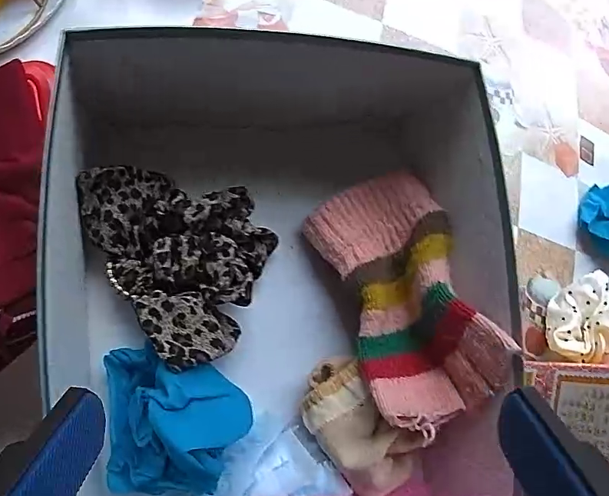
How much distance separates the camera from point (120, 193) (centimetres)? About 23.1 centimeters
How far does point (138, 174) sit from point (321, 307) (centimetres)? About 12.8 centimeters
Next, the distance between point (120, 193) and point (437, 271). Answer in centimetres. About 16.9 centimeters
